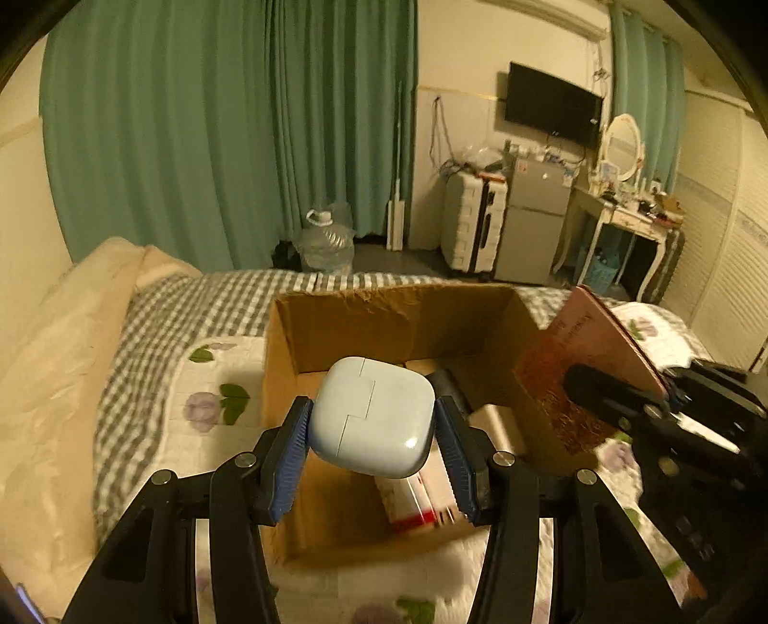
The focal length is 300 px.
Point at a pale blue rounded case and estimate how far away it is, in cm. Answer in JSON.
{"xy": [372, 415], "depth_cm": 10.0}
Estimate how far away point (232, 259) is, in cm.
136.7
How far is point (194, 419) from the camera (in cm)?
24.4
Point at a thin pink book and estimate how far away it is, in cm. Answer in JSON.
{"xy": [591, 355], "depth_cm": 10.7}
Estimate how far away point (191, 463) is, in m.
0.217
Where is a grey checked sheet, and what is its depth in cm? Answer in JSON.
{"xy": [159, 327], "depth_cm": 34.5}
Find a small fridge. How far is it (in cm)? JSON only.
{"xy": [533, 226], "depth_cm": 145.4}
